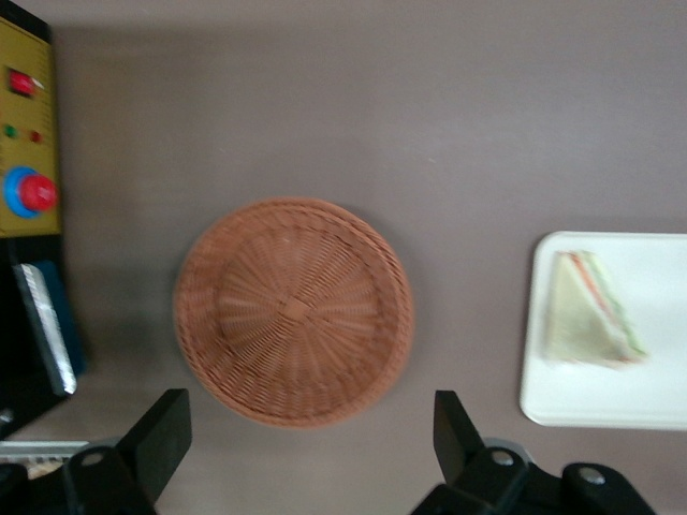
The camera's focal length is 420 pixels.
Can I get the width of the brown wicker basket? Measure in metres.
0.291 m or so.
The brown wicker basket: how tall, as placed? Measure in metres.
It's 0.060 m tall.
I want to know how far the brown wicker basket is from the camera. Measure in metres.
Estimated at 0.547 m.
